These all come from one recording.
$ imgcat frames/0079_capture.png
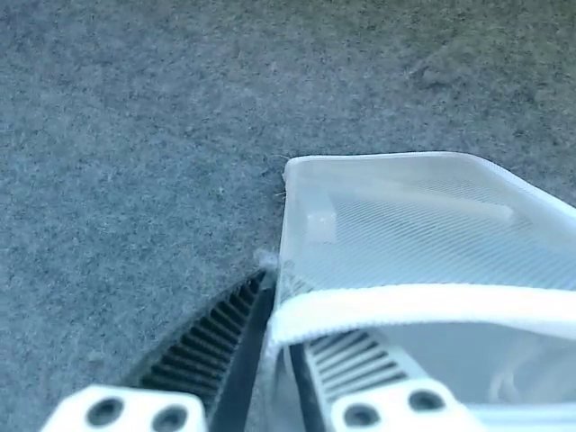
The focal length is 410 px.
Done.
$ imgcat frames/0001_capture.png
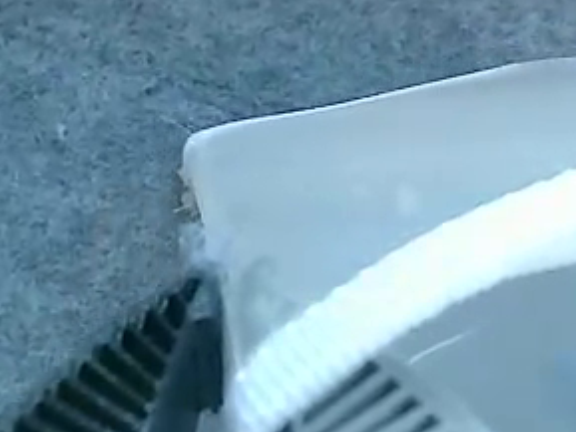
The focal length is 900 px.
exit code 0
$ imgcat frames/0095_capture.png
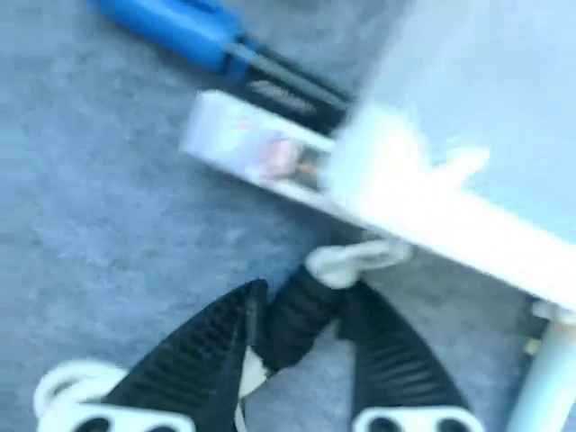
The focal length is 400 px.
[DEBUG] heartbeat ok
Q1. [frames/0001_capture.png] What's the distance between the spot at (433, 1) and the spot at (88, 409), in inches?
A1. Estimated: 9.6 in.

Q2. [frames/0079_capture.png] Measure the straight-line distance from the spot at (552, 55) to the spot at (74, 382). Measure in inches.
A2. Best guess: 16.2 in.

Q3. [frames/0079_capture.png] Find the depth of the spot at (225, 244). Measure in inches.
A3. Somewhere near 11.4 in.

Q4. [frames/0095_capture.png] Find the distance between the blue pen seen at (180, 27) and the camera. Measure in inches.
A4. Maybe 3.6 in.

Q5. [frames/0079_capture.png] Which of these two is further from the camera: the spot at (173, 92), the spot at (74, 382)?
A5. The spot at (173, 92) is deeper.

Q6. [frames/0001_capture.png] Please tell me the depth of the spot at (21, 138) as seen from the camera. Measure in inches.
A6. Approximately 12.4 in.

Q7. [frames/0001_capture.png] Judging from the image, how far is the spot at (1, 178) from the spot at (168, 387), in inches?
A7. roughly 8.7 in

